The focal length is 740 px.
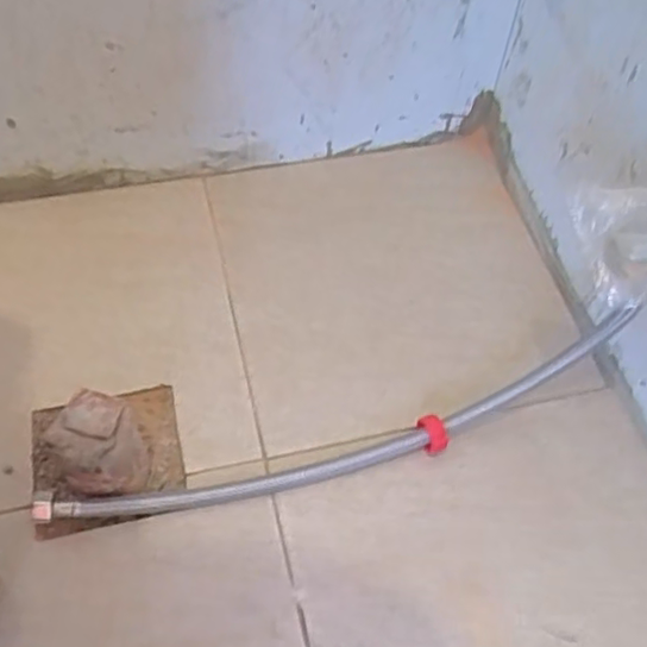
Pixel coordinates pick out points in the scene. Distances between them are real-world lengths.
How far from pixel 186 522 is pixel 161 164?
1.107 ft

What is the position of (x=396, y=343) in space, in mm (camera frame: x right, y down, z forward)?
(61, 16, 612)

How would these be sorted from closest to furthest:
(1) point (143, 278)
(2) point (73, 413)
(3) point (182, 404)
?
(2) point (73, 413) < (3) point (182, 404) < (1) point (143, 278)

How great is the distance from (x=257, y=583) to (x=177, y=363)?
18.6cm

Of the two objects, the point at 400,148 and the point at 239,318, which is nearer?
the point at 239,318

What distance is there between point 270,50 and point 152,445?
0.335m

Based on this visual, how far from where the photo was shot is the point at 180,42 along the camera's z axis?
0.593 m

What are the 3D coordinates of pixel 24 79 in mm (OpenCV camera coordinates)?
(-230, -188, 573)

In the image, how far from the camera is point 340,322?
617mm

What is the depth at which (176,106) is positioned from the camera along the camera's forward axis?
2.086 feet

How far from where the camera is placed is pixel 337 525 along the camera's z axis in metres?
0.518

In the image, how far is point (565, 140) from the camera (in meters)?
0.598

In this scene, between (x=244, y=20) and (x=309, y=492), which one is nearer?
(x=309, y=492)

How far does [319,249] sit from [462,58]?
0.208 metres

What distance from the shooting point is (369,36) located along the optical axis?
24.50 inches

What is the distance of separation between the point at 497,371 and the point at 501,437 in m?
0.057

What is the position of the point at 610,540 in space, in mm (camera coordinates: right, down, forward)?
(200, 151, 512)

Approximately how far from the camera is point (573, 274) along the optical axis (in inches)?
24.58

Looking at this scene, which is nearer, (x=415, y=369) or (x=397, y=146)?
(x=415, y=369)

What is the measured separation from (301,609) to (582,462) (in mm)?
232

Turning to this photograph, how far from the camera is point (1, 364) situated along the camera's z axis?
586 mm

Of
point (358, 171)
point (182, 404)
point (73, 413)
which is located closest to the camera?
point (73, 413)

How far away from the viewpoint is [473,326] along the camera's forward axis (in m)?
0.622
